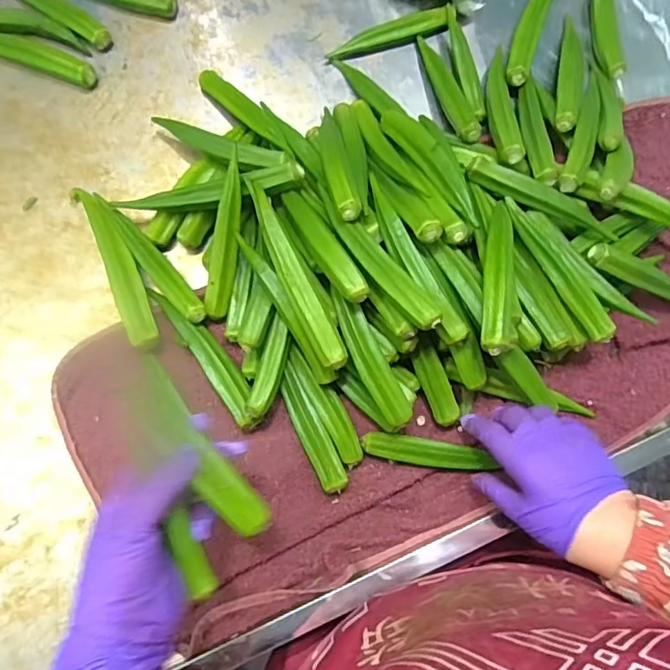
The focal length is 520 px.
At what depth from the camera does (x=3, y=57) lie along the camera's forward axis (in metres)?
0.515

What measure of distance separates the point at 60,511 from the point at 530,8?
640 millimetres

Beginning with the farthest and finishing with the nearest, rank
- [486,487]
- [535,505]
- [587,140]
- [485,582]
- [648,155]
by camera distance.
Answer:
1. [648,155]
2. [587,140]
3. [486,487]
4. [535,505]
5. [485,582]

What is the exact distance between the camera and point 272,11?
53.4 centimetres

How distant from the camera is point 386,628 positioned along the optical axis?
29.6cm

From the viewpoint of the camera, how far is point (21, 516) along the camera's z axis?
0.429 m

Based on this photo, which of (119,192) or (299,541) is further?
(119,192)

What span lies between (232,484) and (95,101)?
0.405 m

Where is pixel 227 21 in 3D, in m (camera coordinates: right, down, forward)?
(-0.107, -0.313, 0.529)

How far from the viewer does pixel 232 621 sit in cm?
40.5

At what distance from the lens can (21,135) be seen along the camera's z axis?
1.657 ft

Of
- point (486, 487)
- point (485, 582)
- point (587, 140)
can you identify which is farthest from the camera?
point (587, 140)

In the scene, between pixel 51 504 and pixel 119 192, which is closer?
pixel 51 504

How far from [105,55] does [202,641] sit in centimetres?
53.6

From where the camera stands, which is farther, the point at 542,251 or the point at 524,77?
the point at 524,77

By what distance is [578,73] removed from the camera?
1.604ft

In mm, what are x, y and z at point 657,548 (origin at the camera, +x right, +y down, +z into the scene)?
(192, 128, 309)

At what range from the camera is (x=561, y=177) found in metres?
0.448

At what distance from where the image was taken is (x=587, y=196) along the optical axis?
45.9 centimetres

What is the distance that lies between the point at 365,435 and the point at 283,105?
32.6 cm

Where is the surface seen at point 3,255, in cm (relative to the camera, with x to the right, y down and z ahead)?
(-30.0, -7.2, 48.1)

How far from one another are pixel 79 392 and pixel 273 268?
201 millimetres

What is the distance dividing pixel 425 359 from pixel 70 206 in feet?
1.150
